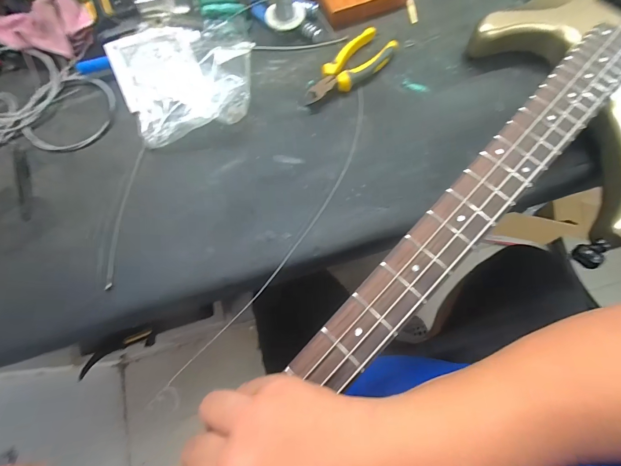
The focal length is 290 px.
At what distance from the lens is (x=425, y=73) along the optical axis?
0.39m

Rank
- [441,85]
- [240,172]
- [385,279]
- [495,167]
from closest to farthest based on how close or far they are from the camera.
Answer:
[385,279] → [495,167] → [240,172] → [441,85]

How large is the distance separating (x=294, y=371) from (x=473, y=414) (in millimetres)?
121

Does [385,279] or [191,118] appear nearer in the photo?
[385,279]

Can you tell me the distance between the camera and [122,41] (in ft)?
1.27

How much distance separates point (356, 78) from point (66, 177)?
14.82 inches

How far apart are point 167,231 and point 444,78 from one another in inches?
15.76

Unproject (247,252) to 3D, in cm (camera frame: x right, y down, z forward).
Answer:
(-6.9, 2.1, 32.0)

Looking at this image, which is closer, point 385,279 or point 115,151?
point 385,279

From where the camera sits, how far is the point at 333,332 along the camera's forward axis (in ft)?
0.77

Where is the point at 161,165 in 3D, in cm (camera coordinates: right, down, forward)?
(-18.1, -8.2, 35.5)

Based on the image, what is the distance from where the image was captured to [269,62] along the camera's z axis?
1.353 ft

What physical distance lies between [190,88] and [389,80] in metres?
0.27

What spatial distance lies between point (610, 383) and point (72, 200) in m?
0.50

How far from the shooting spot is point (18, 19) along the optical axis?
421 mm

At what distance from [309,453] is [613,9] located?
0.57 m

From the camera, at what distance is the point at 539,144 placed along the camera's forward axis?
28.5 cm

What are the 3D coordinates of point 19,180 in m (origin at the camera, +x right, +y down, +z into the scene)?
(-0.349, -0.063, 0.350)

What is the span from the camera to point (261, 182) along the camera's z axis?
342 mm

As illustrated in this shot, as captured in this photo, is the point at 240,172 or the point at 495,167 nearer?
the point at 495,167

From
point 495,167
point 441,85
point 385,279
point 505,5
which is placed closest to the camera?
point 385,279

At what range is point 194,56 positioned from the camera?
40.1cm

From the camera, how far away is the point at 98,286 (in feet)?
1.00
